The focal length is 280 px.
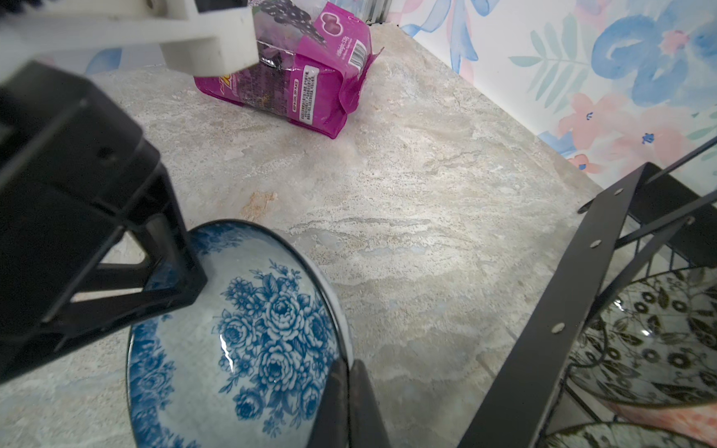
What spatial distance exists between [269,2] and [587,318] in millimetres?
347

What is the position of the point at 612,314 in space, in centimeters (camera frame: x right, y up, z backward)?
(20.3, -6.7, -22.8)

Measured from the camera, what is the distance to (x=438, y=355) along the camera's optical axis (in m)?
0.20

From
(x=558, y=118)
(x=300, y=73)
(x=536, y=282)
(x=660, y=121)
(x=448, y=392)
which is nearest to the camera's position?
(x=448, y=392)

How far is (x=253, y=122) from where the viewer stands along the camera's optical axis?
27.1 centimetres

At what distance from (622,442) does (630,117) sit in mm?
380

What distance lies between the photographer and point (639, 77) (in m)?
0.34

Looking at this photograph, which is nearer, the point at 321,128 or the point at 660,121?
the point at 321,128

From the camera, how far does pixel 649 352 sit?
0.670ft

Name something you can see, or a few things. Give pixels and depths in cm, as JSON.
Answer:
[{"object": "blue floral bowl", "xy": [265, 344], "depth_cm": 13.9}]

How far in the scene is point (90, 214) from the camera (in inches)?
2.43

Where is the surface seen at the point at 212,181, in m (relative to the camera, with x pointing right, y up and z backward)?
(-0.121, 0.033, -0.224)

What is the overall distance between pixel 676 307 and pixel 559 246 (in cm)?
10.0

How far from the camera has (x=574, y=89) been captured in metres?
0.39

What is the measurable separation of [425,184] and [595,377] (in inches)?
7.54

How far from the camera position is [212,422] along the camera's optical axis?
0.448 ft

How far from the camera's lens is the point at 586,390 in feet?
0.59
